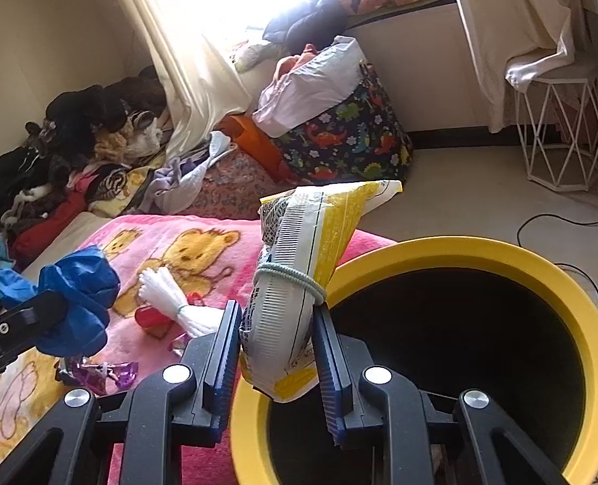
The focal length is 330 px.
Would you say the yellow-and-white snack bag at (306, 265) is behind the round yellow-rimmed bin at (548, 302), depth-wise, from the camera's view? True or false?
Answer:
false
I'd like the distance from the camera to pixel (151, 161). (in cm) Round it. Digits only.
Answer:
175
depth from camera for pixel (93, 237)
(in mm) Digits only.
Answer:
895
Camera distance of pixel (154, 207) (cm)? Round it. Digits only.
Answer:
155
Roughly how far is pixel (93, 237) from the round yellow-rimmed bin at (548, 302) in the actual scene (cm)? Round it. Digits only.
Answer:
109
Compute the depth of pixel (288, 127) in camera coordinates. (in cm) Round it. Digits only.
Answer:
117
